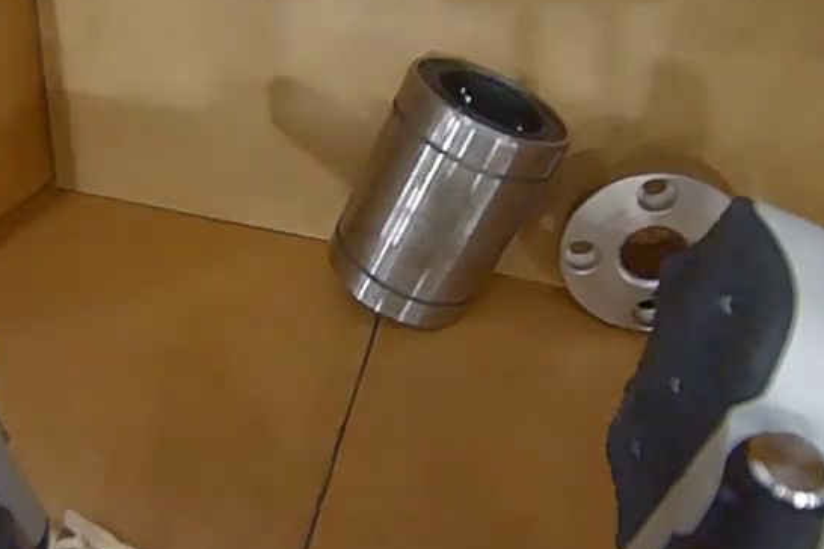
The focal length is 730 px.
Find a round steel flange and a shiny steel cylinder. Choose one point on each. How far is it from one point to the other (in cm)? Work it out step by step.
Round steel flange: pixel (637, 243), depth ≈ 23.0 cm
Shiny steel cylinder: pixel (450, 193), depth ≈ 20.6 cm
Difference across the image ≈ 6.8 cm
Depth difference = 23.0 - 20.6 = 2.4 cm
Total distance = √(difference across the image² + depth difference²) = √(6.8² + 2.4²) = 7.2 cm
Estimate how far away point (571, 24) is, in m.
0.218
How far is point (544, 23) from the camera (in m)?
0.219
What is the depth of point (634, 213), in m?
0.219
